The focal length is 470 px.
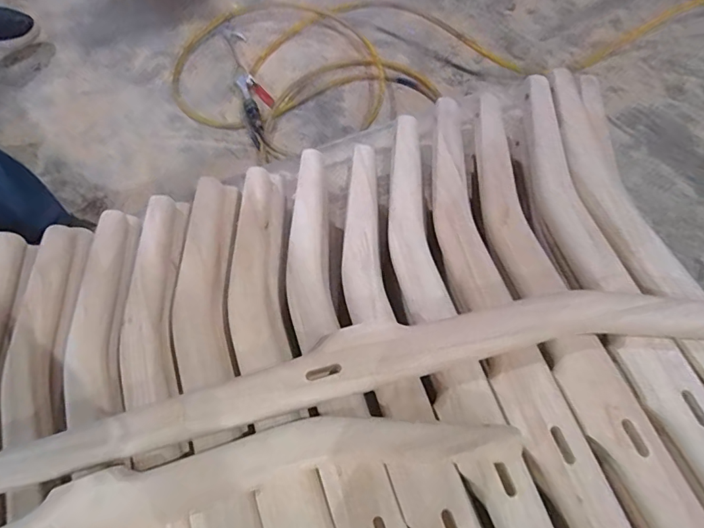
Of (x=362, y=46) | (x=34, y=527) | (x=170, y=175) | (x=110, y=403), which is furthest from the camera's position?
(x=362, y=46)

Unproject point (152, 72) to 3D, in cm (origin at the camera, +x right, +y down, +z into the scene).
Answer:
(-42.8, -41.1, 100.1)

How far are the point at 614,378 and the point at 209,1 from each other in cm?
110.0

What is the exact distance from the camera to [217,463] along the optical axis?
0.425m

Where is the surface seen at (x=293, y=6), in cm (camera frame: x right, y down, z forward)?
(-13.1, -57.4, 105.4)

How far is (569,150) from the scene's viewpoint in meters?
0.588

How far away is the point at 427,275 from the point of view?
1.693 feet

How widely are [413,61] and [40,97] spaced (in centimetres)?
79.0

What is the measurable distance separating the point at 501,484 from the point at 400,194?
1.038 feet

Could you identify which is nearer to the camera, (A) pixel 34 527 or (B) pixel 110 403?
(A) pixel 34 527

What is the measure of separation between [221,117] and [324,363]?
668 mm

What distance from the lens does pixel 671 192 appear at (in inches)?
33.79

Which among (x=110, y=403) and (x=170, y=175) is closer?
(x=110, y=403)

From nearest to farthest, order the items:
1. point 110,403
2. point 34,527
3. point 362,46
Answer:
point 34,527 → point 110,403 → point 362,46

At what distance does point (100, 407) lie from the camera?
477mm

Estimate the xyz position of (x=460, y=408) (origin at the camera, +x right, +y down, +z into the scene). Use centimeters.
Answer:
(10.6, 14.2, 46.6)

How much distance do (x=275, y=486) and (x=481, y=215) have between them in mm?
365

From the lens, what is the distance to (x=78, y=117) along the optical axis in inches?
37.50

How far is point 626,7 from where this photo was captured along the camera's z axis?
104.5cm

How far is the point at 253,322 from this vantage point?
1.667ft

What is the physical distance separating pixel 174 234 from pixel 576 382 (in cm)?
47.7

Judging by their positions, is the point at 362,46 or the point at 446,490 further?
the point at 362,46

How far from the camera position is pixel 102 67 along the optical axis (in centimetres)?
100.2
